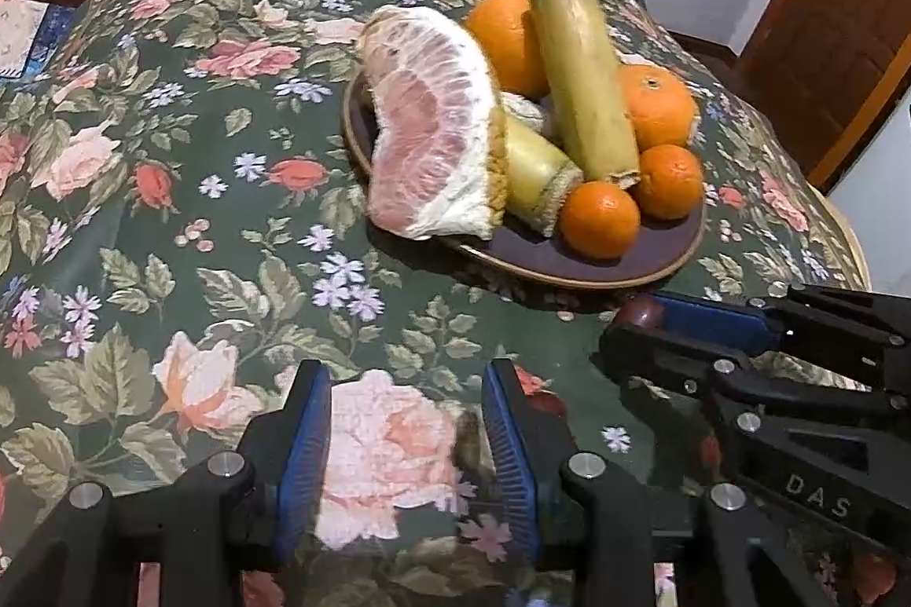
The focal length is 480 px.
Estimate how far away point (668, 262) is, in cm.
18.9
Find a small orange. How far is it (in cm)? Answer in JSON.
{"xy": [597, 221], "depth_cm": 18.0}
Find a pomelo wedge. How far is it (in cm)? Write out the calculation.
Pixel: (440, 164)
Endpoints: (378, 126), (503, 118)
Span in the image = √((503 − 378)² + (126 − 118)²) = 125 px
Actual span ≈ 4.9 cm
Depth = focal length × actual span / span in the image = 480 × 4.9 / 125 = 18.8 cm
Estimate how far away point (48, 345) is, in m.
0.120
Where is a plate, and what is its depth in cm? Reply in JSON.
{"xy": [515, 250], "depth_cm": 19.1}
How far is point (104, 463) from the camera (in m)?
0.107
